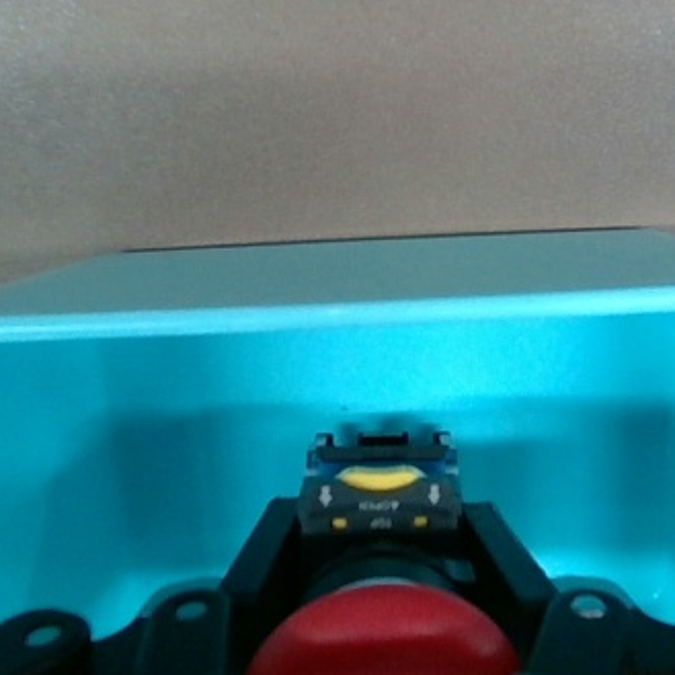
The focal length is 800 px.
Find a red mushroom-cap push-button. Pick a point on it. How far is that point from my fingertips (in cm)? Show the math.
Where the fingertips would meet: pixel (387, 541), depth: about 16.4 cm
Red mushroom-cap push-button: pixel (376, 659), depth: about 10.3 cm
Ahead = object depth - fingertip depth = 10.3 - 16.4 = -6.1 cm
Right of the fingertips: about 0.2 cm
Down from the fingertips: about -0.8 cm
Straight-line distance = sqrt(ahead^2 + right^2 + down^2) = sqrt((-6.1)^2 + 0.2^2 + (-0.8)^2) = 6.2 cm
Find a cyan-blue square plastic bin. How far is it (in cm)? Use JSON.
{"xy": [637, 396], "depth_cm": 17.5}
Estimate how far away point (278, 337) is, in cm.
17.2
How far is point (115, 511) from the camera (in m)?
0.18
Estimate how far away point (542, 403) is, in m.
0.18
